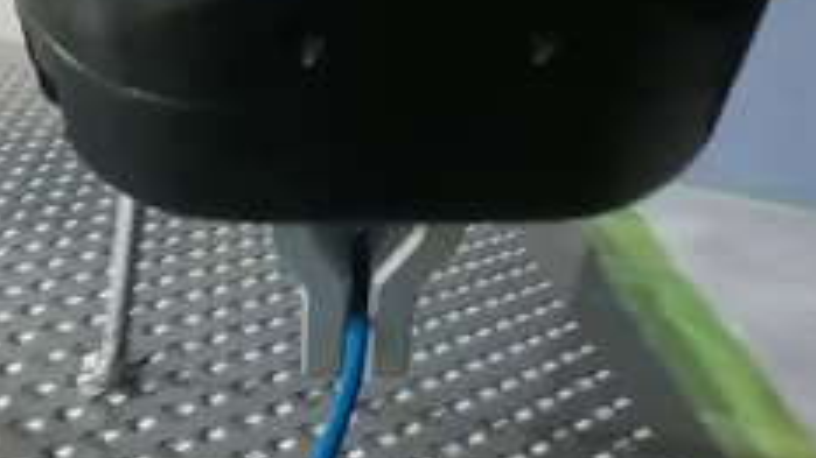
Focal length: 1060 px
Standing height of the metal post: 0.053 m
